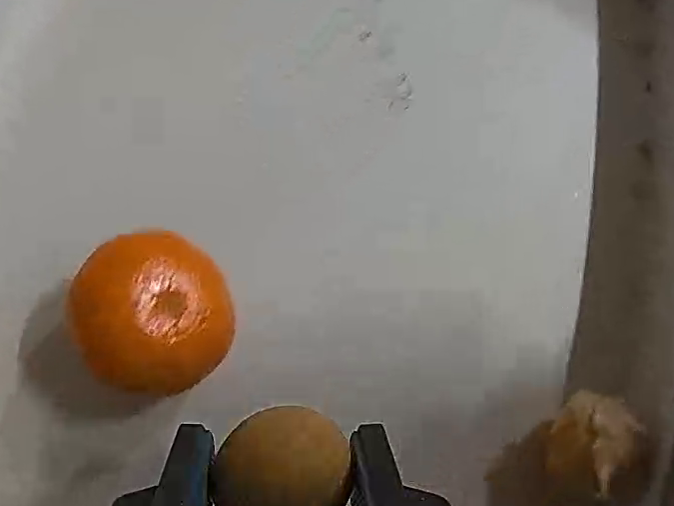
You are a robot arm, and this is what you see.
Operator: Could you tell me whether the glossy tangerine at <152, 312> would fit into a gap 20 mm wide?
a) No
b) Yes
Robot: a)
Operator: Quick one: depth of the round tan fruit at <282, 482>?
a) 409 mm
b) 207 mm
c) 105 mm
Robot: c)
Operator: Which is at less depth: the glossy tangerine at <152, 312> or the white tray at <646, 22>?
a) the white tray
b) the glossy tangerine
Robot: b)
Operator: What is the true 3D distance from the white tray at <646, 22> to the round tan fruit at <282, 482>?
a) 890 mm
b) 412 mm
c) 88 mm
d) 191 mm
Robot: d)
